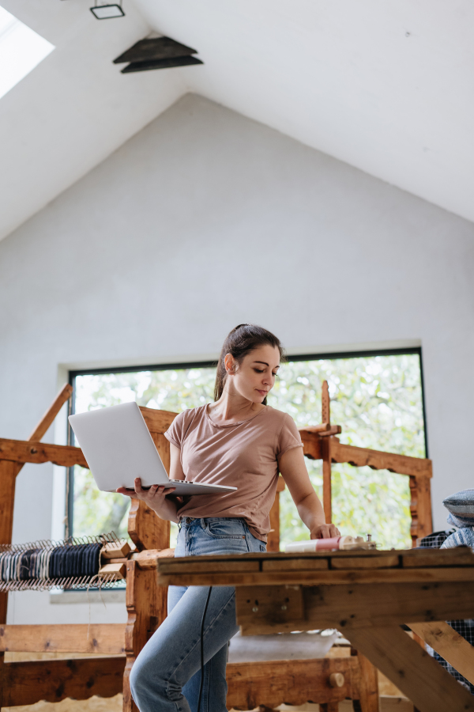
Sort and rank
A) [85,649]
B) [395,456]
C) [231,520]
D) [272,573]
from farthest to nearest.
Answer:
[395,456]
[85,649]
[231,520]
[272,573]

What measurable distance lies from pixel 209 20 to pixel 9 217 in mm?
1950

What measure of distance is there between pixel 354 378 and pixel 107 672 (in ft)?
7.39

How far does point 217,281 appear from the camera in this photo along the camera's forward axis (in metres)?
4.35

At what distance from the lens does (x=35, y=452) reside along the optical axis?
9.47 feet

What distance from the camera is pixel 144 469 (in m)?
1.53

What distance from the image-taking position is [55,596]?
161 inches

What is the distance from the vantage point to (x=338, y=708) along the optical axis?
3.03 m

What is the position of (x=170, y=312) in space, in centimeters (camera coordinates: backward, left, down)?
(-438, 43, -28)

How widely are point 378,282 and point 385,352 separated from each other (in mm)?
431

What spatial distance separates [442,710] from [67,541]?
68.4 inches

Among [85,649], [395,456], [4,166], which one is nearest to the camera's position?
[85,649]

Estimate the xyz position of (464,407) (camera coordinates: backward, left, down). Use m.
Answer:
(-3.85, -1.29, 0.29)

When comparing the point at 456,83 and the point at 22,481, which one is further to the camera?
the point at 22,481

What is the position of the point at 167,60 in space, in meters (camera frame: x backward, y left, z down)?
(-4.13, 0.42, -1.79)

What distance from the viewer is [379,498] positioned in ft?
13.4

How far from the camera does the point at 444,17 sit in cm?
241

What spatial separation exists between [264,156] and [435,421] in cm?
204

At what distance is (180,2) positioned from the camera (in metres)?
3.58

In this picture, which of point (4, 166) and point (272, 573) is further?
point (4, 166)

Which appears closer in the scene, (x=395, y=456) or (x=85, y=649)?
(x=85, y=649)

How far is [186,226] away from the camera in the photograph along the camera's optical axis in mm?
4508

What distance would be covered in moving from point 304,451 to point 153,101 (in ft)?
9.13
